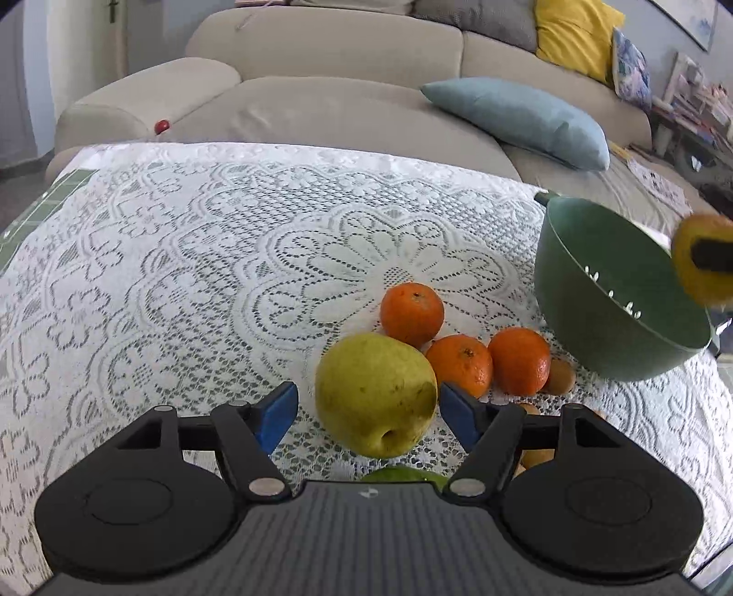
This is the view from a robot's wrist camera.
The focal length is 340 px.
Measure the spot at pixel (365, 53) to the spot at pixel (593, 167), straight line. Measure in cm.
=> 80.8
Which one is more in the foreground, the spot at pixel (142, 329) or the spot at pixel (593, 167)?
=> spot at pixel (142, 329)
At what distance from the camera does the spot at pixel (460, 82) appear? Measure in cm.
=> 62.9
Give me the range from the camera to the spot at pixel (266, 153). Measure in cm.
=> 42.8
